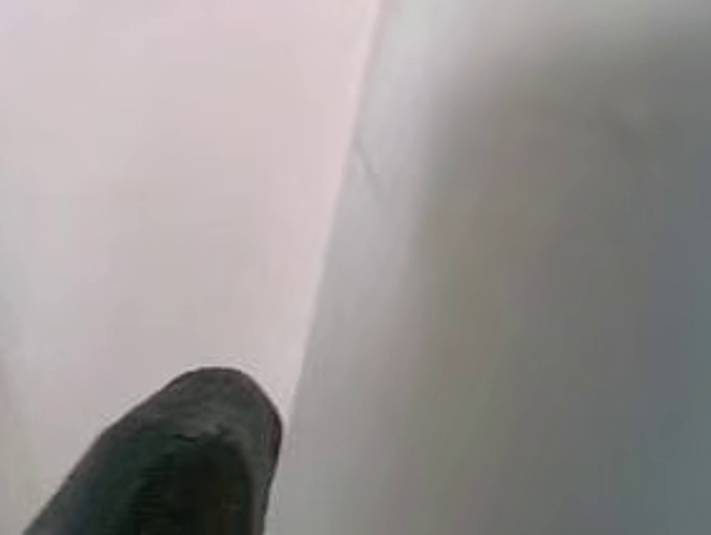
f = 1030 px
Which is at less depth: the spot at pixel (121, 295) or the spot at pixel (219, 393)? The spot at pixel (219, 393)
Compute the depth of the spot at pixel (209, 463) in camera coordinates. 0.078 m
Is the spot at pixel (214, 31) or the spot at pixel (111, 450) the nearer one? The spot at pixel (111, 450)
I want to know how far the spot at pixel (164, 267) is from the camera. 0.822 m
What's the camera depth reading for the spot at pixel (136, 242)? 0.840 m
